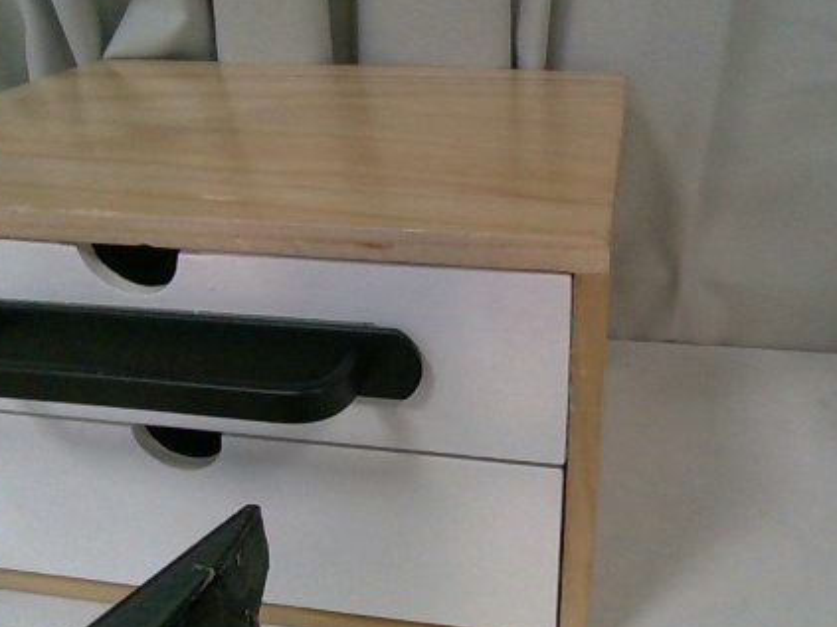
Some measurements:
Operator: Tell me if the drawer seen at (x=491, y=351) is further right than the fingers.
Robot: No.
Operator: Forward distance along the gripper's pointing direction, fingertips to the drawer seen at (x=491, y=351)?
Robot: 16.4 centimetres.
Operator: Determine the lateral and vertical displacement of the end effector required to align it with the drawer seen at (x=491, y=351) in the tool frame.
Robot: Left by 1.5 centimetres / down by 7.1 centimetres.
